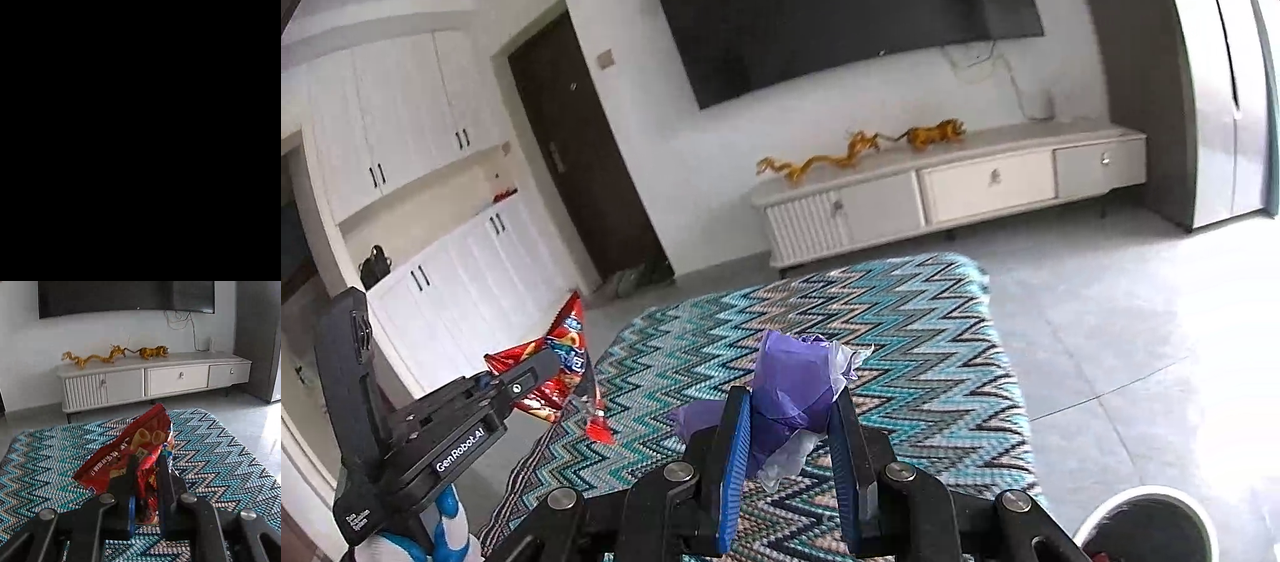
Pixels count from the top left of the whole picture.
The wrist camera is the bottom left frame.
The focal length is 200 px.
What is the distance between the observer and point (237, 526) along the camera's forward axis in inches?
2.52

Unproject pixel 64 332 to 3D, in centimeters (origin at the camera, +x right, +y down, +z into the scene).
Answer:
(-59.6, -67.5, 132.6)

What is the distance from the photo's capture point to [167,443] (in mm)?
131

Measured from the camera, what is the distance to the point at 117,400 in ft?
4.780

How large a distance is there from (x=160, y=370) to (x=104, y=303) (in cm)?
69.2

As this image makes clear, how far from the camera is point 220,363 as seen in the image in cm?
160.6

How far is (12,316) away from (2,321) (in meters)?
0.099

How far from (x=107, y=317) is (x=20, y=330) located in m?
0.712

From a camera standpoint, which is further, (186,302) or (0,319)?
(186,302)

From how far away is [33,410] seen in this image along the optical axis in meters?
1.528

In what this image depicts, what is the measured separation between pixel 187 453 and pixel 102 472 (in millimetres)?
317

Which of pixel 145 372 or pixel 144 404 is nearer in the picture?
pixel 145 372

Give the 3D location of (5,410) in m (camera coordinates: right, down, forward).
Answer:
(-1.214, -0.076, 1.458)

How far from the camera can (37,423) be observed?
143.4 cm

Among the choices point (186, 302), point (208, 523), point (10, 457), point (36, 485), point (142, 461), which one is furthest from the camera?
point (186, 302)

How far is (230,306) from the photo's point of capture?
1.666 m

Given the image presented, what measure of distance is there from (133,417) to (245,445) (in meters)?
0.952

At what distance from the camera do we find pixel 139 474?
0.352 ft

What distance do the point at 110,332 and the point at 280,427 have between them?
159.7 centimetres

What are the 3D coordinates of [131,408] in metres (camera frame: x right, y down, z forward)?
(-0.069, -0.102, 1.575)

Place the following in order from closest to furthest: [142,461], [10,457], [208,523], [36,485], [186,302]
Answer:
[208,523] → [142,461] → [36,485] → [10,457] → [186,302]

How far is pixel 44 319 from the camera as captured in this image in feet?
4.002

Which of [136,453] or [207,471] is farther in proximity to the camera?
[207,471]
